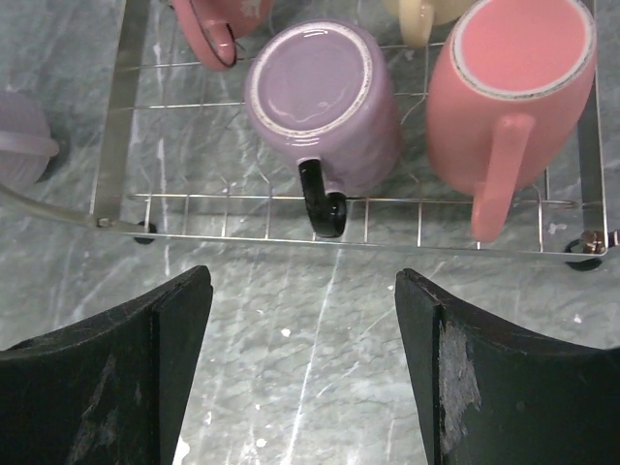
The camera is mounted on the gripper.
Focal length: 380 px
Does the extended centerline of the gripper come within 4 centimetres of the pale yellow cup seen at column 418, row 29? no
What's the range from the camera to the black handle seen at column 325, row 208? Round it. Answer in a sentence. The black handle seen at column 325, row 208 sits about 22 centimetres away.
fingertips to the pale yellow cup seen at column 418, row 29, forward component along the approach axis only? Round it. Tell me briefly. About 17 centimetres.
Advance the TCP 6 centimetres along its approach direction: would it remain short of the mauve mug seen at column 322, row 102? yes
